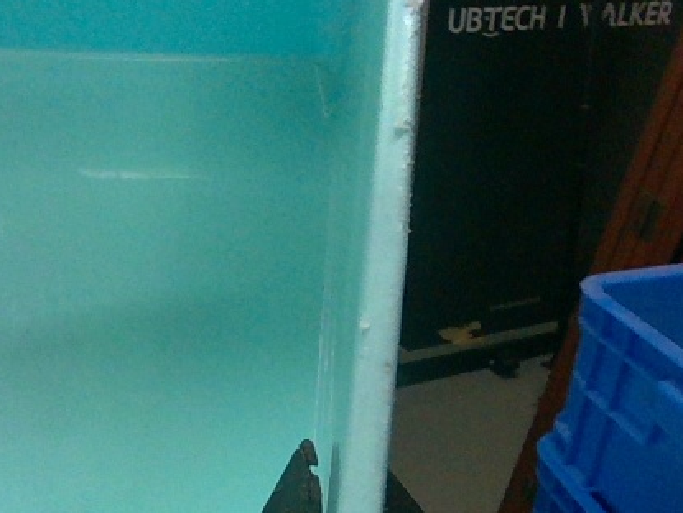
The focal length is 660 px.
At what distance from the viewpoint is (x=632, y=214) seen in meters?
0.95

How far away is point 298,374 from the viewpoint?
16.4 centimetres

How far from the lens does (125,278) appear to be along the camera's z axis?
16.6 centimetres

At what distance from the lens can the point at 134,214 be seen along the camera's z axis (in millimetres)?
170

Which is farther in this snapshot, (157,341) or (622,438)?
(622,438)

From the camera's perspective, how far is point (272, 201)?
0.578 ft

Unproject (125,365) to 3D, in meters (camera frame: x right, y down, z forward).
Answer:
(-0.054, 0.027, 0.160)

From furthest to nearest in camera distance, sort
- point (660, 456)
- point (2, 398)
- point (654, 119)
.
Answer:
1. point (654, 119)
2. point (660, 456)
3. point (2, 398)

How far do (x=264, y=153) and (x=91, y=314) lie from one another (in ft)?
0.20

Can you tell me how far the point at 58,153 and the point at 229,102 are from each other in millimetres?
48

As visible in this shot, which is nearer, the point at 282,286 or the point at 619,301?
the point at 282,286

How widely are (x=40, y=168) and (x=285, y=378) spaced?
86mm

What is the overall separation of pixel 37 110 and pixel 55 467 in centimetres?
9.6

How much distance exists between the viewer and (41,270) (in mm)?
165

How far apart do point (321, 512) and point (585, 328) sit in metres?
0.47

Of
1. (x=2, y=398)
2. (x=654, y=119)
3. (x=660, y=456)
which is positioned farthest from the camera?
(x=654, y=119)

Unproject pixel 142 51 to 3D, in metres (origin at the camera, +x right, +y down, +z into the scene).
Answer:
(-0.056, -0.057, 0.186)

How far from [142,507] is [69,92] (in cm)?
11.3

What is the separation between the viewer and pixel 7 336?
16.0cm

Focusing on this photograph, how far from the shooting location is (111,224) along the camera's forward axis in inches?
6.66

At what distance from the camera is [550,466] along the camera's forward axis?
1.872 ft

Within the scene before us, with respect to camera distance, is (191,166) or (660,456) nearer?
(191,166)

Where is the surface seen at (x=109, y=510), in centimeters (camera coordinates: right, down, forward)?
(-5.5, 6.1, 14.9)
